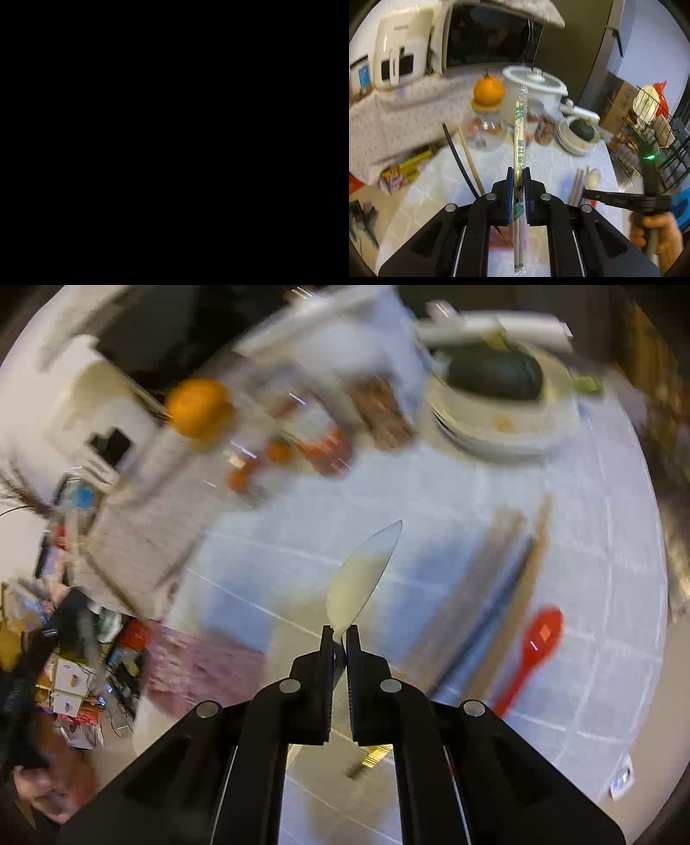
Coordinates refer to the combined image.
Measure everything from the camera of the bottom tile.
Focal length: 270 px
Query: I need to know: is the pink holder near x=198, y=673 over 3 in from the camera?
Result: yep
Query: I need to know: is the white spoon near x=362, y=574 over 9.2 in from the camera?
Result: nope
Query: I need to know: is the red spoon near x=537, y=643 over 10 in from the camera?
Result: nope
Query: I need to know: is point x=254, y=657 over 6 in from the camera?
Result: yep
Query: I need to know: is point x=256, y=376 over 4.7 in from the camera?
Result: yep
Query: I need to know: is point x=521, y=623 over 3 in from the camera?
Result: yep
